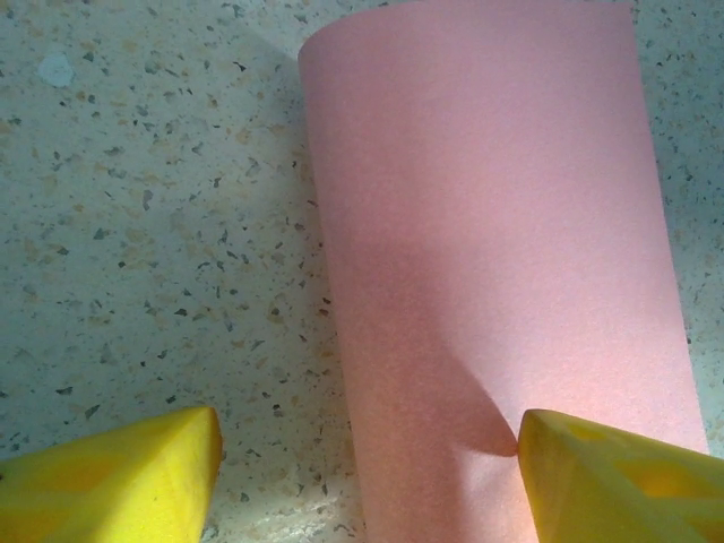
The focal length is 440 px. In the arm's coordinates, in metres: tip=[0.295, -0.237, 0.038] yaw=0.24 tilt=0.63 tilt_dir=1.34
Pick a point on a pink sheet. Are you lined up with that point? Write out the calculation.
Pink sheet: pixel (501, 270)
Going straight down, the gripper lands at: (360, 426)
Gap right in the picture ≈ 0.028 m
Gap up in the picture ≈ 0.034 m
Picture right, in the arm's axes = (cos(yaw), sin(yaw)) = (cos(0.24), sin(0.24)) = (0.971, 0.238)
Picture up, in the arm's axes = (-sin(yaw), cos(yaw)) = (-0.238, 0.971)
Move = gap right × picture right + gap up × picture up = 0.028 × (0.971, 0.238) + 0.034 × (-0.238, 0.971) = (0.019, 0.040) m
Target = tip + move = (0.295, -0.237) + (0.019, 0.040) = (0.314, -0.197) m
Length of the move = √(0.019² + 0.040²) = 0.044 m
Lined up (within 0.02 m)? 0.044 ≥ 0.02, so no
